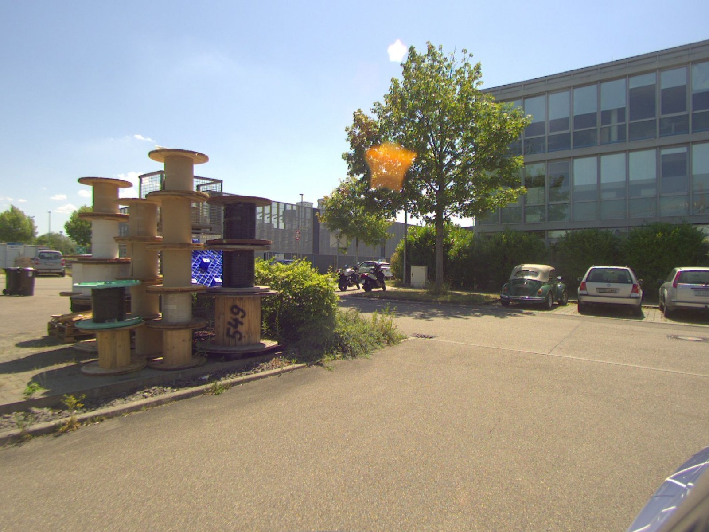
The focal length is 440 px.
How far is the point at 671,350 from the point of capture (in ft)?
27.5

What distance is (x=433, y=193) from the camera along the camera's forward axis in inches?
707

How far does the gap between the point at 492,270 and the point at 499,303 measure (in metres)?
5.93

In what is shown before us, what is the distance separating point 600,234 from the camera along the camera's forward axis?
2048cm

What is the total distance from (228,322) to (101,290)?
177 centimetres

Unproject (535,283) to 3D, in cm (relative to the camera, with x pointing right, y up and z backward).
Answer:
(598, -57, -1499)

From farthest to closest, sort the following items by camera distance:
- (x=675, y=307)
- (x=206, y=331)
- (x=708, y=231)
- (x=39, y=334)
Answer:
(x=708, y=231) → (x=675, y=307) → (x=39, y=334) → (x=206, y=331)

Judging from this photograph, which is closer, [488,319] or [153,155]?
[153,155]

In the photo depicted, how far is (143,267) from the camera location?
6275 millimetres

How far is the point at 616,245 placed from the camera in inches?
784

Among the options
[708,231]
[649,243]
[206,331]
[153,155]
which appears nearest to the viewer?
[153,155]

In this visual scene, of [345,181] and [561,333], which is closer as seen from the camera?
[561,333]

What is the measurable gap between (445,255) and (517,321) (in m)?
11.3

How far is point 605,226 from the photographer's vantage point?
76.6ft

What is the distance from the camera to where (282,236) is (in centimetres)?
5715

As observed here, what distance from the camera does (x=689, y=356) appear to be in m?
7.90

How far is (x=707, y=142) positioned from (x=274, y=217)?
144 feet

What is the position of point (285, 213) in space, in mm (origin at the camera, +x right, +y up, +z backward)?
(-9217, 6709, -57707)

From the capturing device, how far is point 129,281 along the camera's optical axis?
5.50m

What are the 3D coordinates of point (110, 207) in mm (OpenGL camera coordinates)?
(-3908, 902, -6799)

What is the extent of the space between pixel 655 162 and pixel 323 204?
17971 millimetres

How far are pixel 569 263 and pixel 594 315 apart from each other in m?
8.06

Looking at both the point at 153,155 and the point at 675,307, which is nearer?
the point at 153,155
